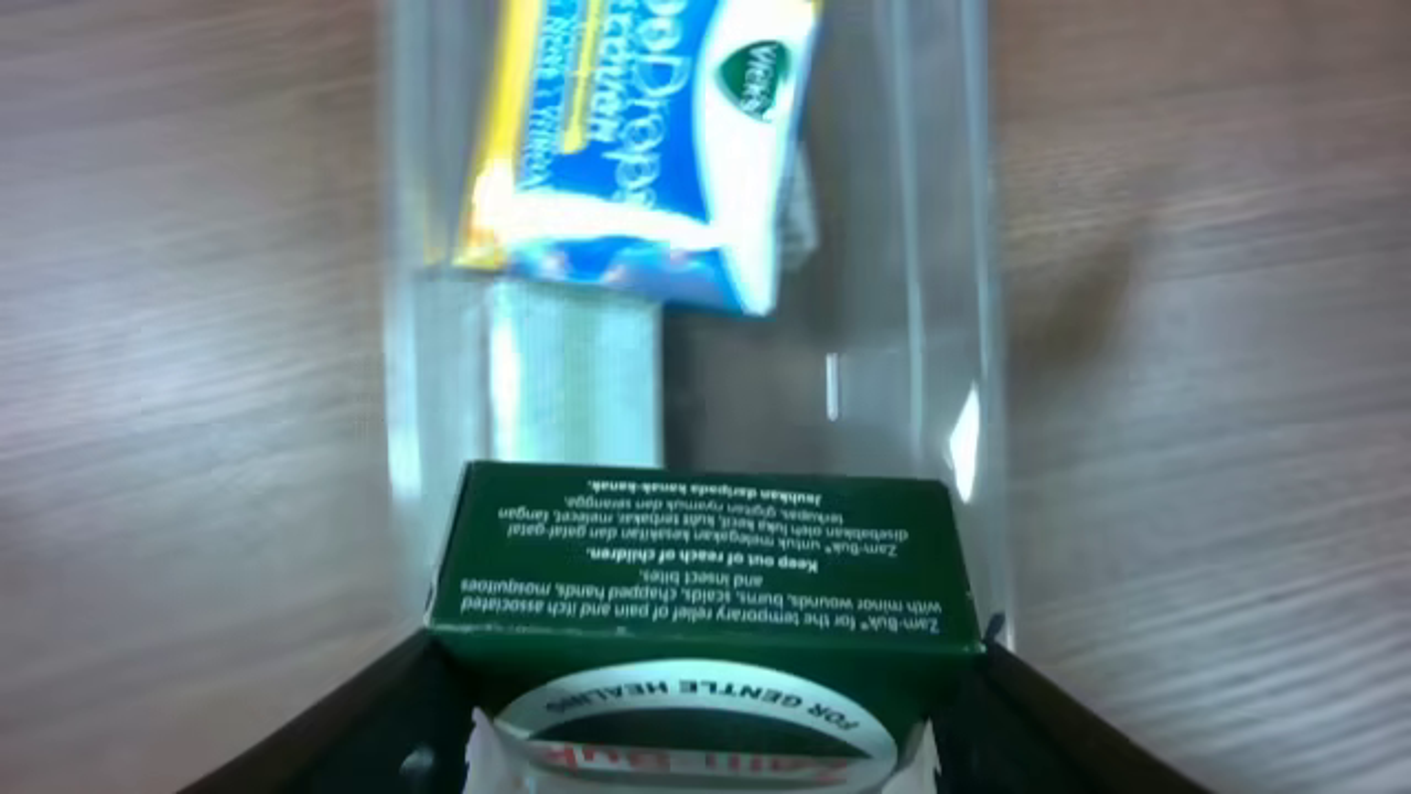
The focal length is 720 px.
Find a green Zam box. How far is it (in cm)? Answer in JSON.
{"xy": [708, 627], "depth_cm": 7.8}
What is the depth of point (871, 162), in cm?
26.0
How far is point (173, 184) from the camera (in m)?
0.235
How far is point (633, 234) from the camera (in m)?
0.176
